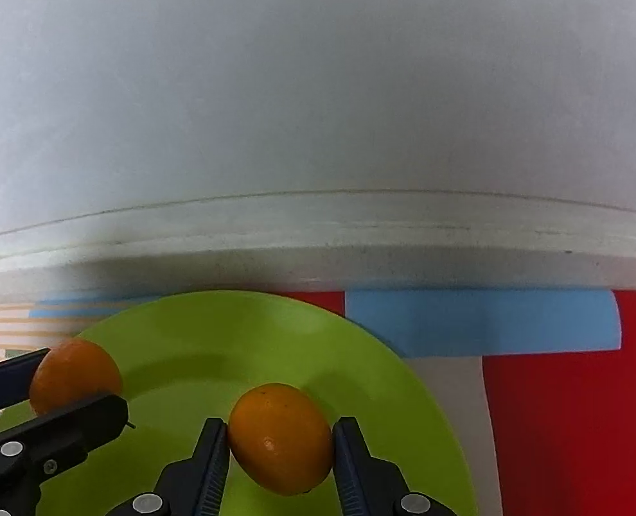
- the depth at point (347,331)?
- 16.8 cm.
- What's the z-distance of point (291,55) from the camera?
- 13.8 cm.
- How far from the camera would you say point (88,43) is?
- 12.7 cm.
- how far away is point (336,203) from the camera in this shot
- 18.2 cm.
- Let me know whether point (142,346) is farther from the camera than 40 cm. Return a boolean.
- False
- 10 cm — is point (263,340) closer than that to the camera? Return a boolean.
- False
